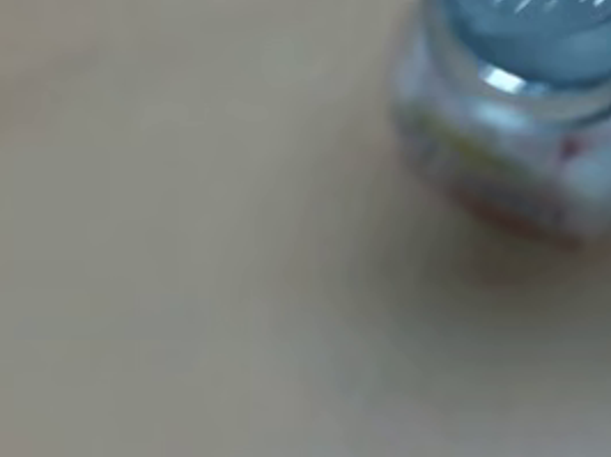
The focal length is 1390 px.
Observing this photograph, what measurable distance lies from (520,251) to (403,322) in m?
0.03

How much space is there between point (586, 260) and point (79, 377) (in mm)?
91

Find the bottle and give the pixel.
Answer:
(540,47)

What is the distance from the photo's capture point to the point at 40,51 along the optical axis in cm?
27.1

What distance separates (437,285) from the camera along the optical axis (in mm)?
246

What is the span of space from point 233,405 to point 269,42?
0.07 metres

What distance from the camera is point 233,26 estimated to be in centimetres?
26.7

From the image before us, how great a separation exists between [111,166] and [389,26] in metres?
0.06

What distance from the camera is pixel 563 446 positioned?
0.766ft

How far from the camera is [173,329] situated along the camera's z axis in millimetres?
249

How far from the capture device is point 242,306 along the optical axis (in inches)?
9.80

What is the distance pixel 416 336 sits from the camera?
24.3 centimetres

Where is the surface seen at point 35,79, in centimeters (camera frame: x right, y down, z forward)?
(-5.0, -2.8, 26.9)

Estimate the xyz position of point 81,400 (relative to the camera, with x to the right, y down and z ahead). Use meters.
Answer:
(-0.038, 0.030, 0.248)

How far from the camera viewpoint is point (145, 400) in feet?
0.81
